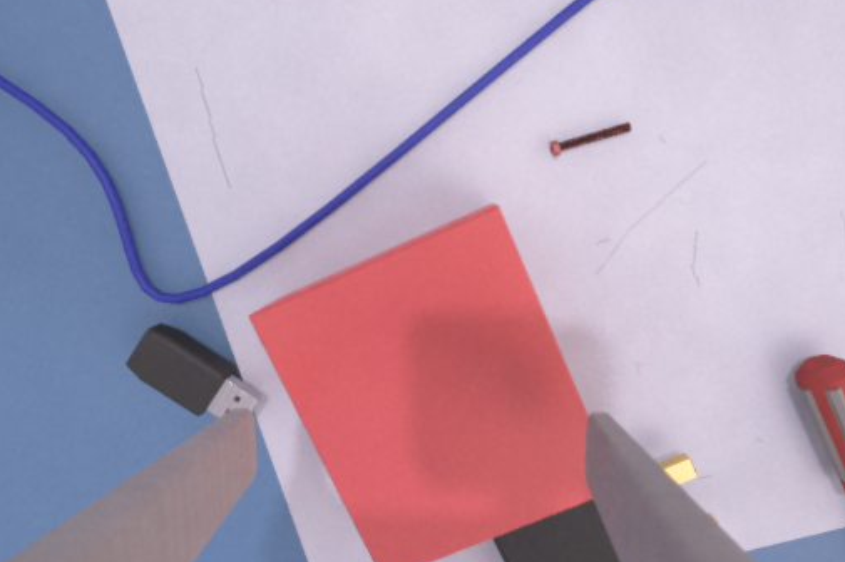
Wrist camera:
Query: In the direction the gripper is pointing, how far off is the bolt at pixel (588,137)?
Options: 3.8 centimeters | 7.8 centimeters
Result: 3.8 centimeters
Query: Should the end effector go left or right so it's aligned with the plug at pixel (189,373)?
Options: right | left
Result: left
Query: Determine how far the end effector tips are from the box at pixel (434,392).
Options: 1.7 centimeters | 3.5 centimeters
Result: 1.7 centimeters
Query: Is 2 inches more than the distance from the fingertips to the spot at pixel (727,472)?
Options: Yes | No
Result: No
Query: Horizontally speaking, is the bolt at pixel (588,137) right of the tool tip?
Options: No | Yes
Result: Yes
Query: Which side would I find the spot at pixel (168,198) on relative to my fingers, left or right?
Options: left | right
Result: left
